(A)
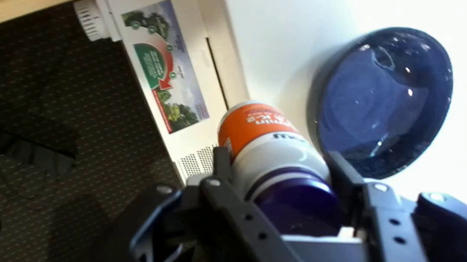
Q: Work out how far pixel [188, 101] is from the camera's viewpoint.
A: ~529 mm.
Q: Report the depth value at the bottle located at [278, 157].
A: ~144 mm.
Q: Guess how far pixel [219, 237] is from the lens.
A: ~102 mm.
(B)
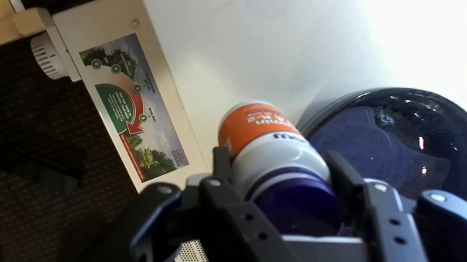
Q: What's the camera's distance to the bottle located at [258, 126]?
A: ~175 mm.
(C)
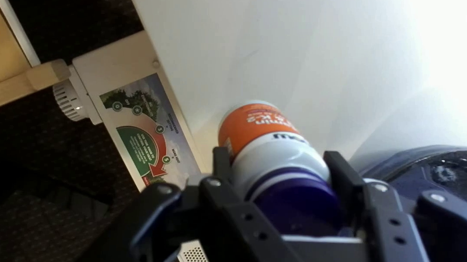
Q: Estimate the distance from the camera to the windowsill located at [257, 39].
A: ~218 mm.
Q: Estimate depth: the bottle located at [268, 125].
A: ~174 mm.
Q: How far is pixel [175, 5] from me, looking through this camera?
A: ~205 mm.
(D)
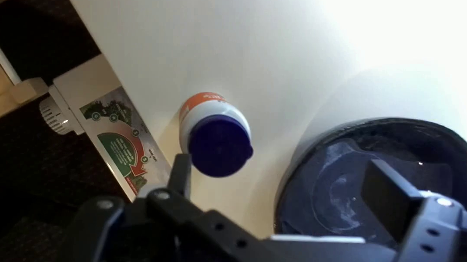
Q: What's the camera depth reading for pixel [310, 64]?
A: ~293 mm.
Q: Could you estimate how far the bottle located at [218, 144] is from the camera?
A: ~199 mm.
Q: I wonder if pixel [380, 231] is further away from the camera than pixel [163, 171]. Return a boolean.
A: False
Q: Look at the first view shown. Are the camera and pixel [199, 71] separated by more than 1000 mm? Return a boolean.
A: False
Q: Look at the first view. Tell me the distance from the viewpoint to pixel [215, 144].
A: ~577 mm.
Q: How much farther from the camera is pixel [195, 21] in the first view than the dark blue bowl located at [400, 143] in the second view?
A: 190 mm.
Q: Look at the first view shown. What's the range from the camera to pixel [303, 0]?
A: ~360 mm.
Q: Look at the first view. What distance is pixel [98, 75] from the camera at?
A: ~1032 mm.
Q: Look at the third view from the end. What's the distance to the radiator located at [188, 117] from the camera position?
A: ~278 mm.
